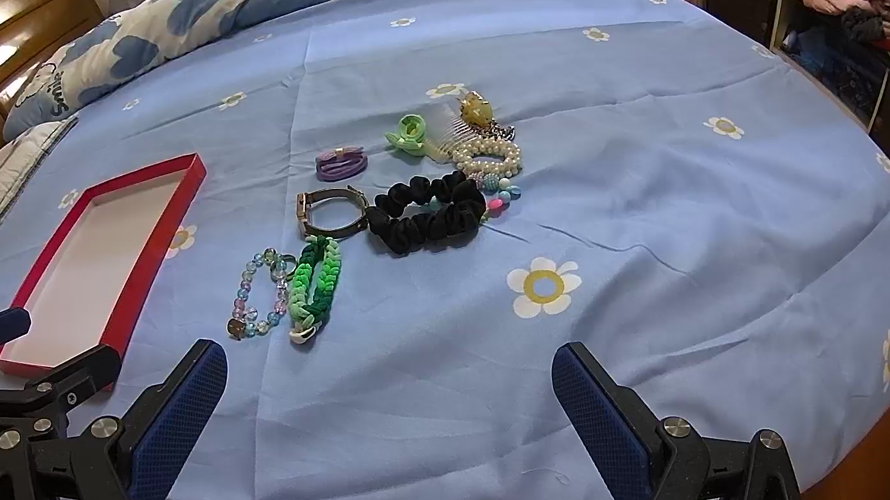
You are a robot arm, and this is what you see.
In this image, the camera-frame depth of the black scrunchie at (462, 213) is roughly 28 centimeters.
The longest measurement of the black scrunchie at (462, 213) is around 9 centimeters.
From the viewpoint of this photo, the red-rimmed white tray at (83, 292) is 32 centimeters away.
